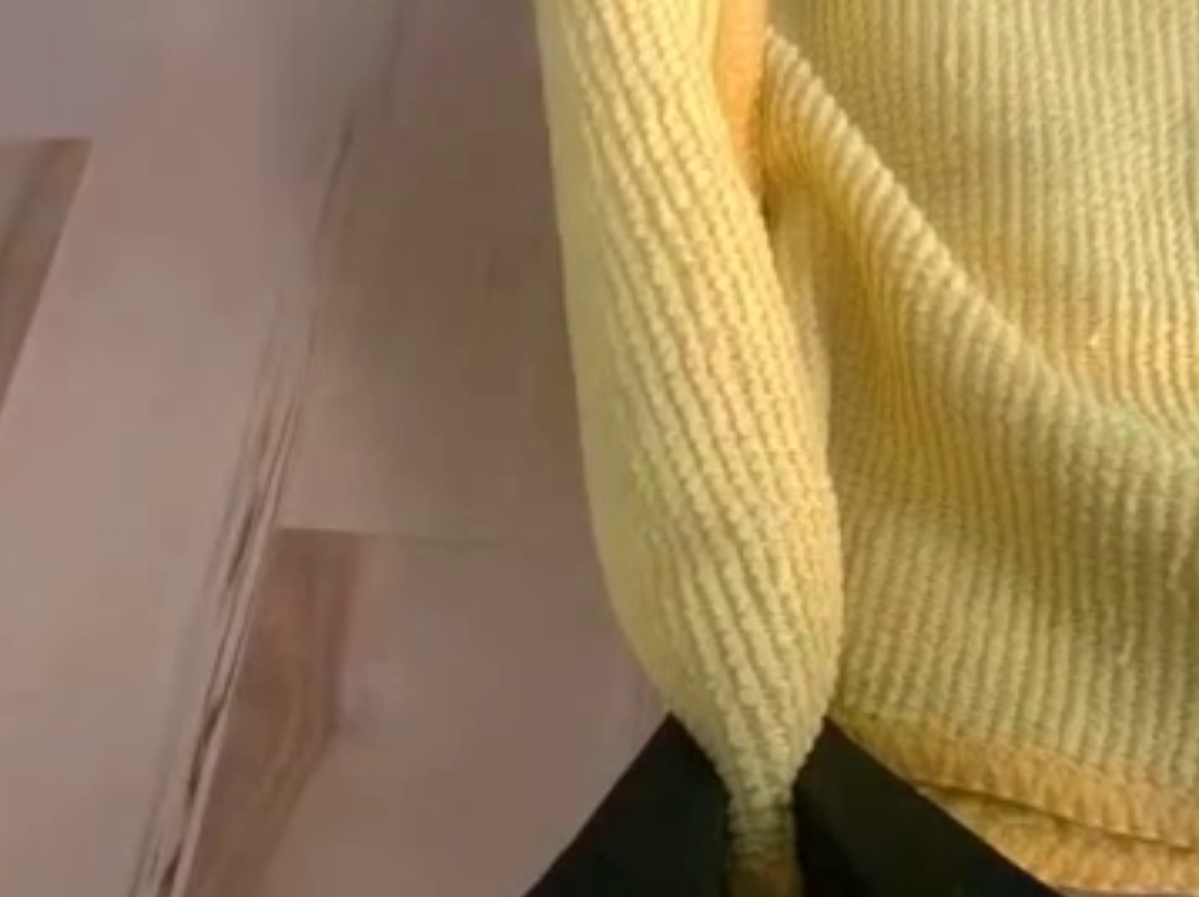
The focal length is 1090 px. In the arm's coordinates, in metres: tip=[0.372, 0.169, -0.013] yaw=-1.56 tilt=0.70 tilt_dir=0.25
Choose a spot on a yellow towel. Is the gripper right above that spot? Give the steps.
Yellow towel: pixel (1140, 286)
Going straight down, the gripper lands at: (741, 757)
Gap right in the image ≈ 0.043 m
Gap up in the image ≈ 0.046 m
Image right, in the arm's axes = (cos(yaw), sin(yaw)) = (cos(-1.56), sin(-1.56)) = (0.011, -1.000)
Image up, in the arm's axes = (-sin(yaw), cos(yaw)) = (1.000, 0.011)
Move = gap right · image right + gap up · image up = 0.043 · (0.011, -1.000) + 0.046 · (1.000, 0.011) = (0.046, -0.042) m
New position = tip + move = (0.372, 0.169) + (0.046, -0.042) = (0.418, 0.127) m
Length of the move = √(0.046² + (-0.042)²) = 0.062 m
Lined up (within 0.02 m)? 0.062 ≥ 0.02, so no
